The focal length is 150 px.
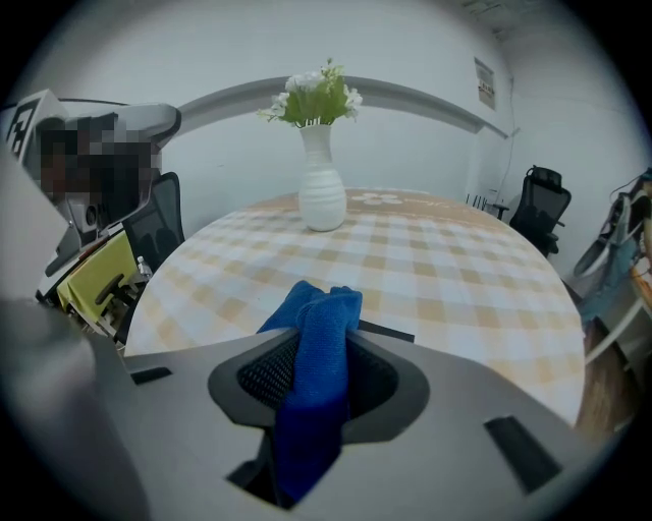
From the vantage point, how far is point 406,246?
24.2cm

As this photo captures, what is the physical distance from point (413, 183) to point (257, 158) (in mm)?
1306

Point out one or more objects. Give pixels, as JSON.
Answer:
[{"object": "cloth", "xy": [317, 355]}]

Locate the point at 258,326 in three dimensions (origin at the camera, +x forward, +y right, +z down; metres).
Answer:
(0.143, -0.070, 0.074)

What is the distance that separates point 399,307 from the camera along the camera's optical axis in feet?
0.488

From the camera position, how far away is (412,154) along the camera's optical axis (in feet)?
3.488

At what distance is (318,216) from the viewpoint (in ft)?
0.954

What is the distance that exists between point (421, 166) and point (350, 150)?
671 millimetres

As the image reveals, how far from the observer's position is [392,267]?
204 millimetres

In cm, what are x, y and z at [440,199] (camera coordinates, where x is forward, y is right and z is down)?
(48.2, 43.6, -20.7)

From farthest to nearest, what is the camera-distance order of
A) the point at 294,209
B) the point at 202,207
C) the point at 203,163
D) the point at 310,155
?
the point at 202,207
the point at 203,163
the point at 294,209
the point at 310,155

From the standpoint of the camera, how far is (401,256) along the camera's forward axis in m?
0.222

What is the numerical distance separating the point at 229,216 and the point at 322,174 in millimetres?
432

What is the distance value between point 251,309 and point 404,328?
0.542 ft

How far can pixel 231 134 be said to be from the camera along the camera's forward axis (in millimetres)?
815

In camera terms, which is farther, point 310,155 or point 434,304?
point 310,155

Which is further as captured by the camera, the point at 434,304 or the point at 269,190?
the point at 269,190

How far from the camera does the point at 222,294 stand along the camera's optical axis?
18.3cm
